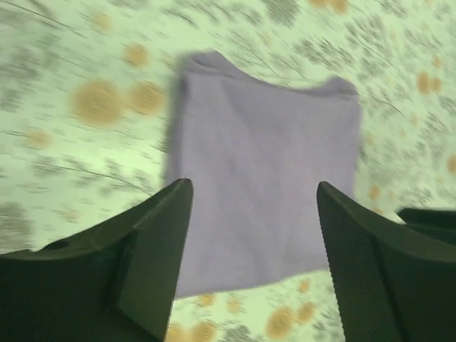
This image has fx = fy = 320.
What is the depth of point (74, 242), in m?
0.08
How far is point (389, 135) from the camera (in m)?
0.49
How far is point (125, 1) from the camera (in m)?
0.27
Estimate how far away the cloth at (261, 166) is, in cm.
34.5
